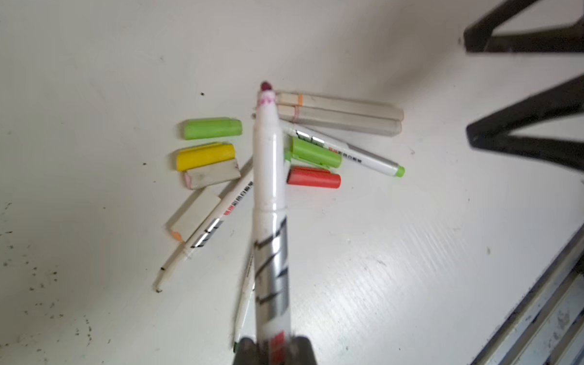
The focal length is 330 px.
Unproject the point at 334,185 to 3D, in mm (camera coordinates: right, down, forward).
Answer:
(32, 2, 253)

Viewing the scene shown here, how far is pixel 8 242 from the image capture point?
191mm

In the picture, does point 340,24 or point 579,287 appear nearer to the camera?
point 340,24

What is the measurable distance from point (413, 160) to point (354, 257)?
0.318 ft

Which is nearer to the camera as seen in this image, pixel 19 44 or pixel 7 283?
pixel 7 283

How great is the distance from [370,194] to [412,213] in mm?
41

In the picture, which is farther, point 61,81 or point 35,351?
point 61,81

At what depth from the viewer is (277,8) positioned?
27.2cm

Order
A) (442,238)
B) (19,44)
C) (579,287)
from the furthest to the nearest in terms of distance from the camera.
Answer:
(579,287) > (442,238) > (19,44)

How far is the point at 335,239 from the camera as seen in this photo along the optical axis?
0.255 metres

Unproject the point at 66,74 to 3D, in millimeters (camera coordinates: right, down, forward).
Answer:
(-157, -70, 215)

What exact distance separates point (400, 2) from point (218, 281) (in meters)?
0.288

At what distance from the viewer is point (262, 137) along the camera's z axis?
91mm

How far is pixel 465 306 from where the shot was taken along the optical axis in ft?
0.920

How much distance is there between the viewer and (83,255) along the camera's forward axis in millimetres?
202

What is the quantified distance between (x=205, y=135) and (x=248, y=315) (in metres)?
0.122

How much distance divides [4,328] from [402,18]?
14.85 inches

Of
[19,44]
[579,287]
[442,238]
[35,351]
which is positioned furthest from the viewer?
[579,287]

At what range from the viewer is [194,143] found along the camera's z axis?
234mm

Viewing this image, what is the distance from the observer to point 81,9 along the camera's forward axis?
224 mm

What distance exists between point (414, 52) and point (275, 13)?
0.135 metres

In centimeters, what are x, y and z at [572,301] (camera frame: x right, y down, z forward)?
(25.5, 10.1, 31.4)

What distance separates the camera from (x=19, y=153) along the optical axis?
0.654 feet
